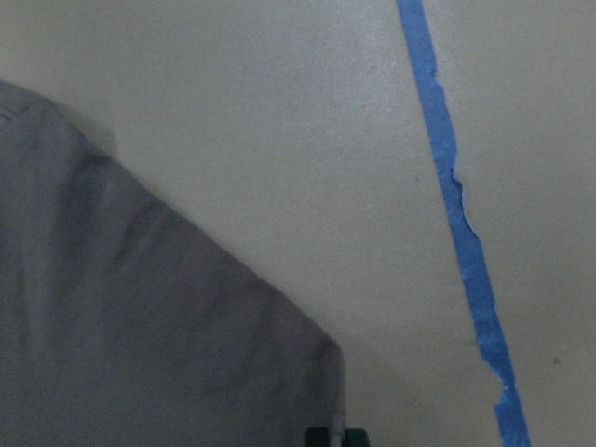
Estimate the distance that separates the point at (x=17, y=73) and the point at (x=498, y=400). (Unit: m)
Estimated: 0.252 meters.
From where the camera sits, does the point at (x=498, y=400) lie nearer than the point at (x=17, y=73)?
Yes.
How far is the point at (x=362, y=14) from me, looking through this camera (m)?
The point at (x=362, y=14) sits about 0.185 meters away.
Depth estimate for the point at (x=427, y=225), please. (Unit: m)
The point at (x=427, y=225) sits about 0.173 meters away.
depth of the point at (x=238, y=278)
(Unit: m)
Approximately 0.179 meters.
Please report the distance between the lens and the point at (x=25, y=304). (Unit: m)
I'd say 0.185 meters.
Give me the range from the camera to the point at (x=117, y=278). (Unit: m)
About 0.184 meters.
